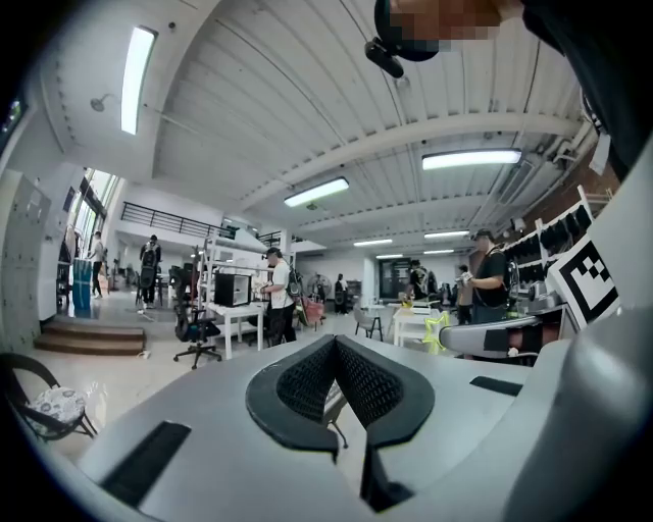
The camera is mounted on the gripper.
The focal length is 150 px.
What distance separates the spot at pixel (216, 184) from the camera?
2.285 metres.
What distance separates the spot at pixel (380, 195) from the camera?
2.744 metres.
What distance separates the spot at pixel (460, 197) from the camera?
2.381 metres.
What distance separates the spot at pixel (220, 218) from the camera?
7.139 metres.
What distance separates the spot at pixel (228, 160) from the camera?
1.780 metres.
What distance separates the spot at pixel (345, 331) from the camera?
3.426 metres.
